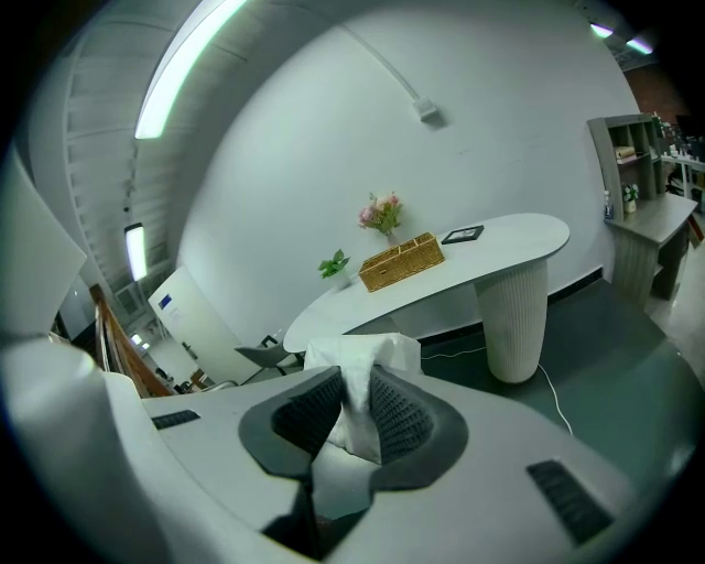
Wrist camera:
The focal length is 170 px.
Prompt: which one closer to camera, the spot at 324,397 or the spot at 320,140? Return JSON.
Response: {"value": "spot at 324,397"}

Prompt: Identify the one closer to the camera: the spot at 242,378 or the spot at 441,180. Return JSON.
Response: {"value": "spot at 441,180"}

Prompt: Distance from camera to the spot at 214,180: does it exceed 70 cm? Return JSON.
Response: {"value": true}

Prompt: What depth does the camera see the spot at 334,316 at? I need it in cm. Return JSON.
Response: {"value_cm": 66}

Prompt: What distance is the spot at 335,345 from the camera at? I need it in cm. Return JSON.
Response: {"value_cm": 12}

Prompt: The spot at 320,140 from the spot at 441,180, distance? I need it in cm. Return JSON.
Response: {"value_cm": 70}

